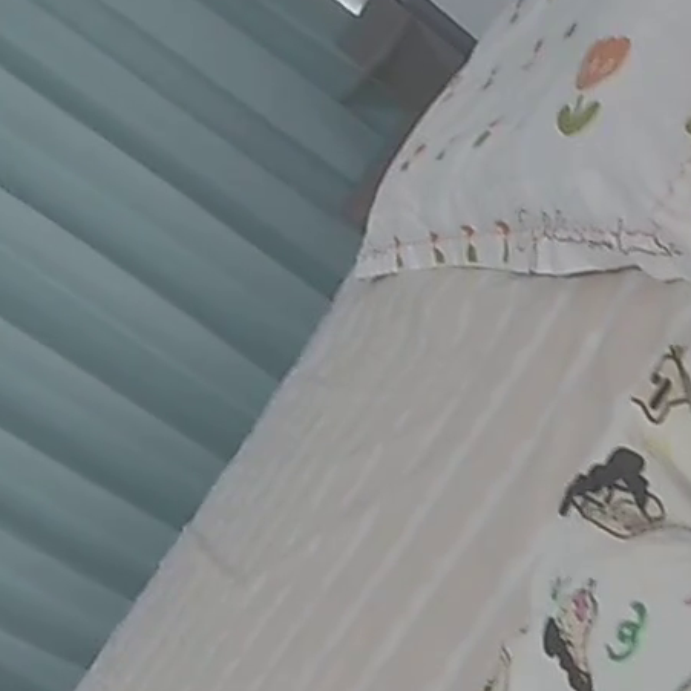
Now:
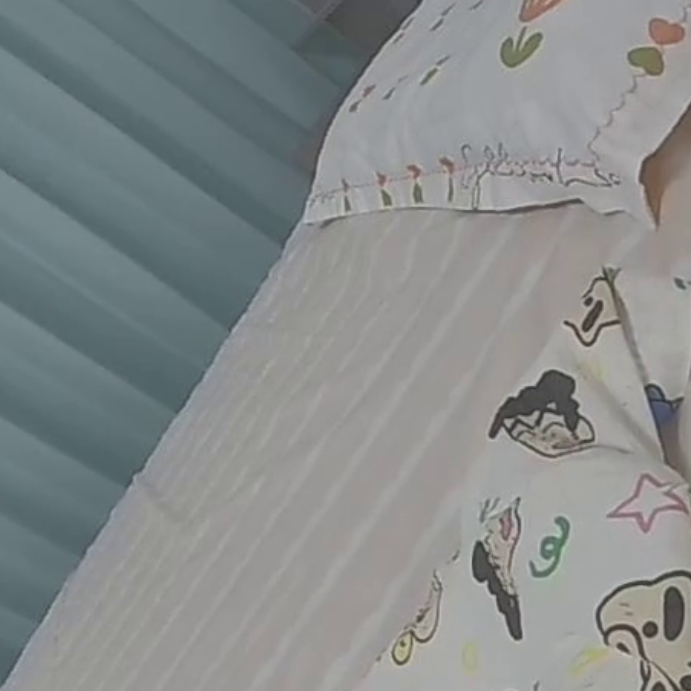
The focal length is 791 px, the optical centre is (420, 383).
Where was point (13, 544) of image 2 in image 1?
[60, 588]
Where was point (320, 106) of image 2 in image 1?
[368, 159]
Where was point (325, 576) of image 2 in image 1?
[386, 640]
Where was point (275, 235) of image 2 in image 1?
[323, 287]
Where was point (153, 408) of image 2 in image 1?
[202, 455]
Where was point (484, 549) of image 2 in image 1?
[557, 626]
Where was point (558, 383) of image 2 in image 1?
[627, 461]
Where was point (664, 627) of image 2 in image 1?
out of view
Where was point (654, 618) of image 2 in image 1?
out of view
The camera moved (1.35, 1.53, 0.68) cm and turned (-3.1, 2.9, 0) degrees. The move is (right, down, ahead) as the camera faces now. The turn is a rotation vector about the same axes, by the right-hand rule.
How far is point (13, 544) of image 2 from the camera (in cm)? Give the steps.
In image 1: (60, 588)
Lens distortion: too large to triangulate
Depth ~ 150.3 cm
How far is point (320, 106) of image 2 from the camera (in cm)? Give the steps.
In image 1: (368, 159)
Lens distortion: too large to triangulate
Depth ~ 158.8 cm
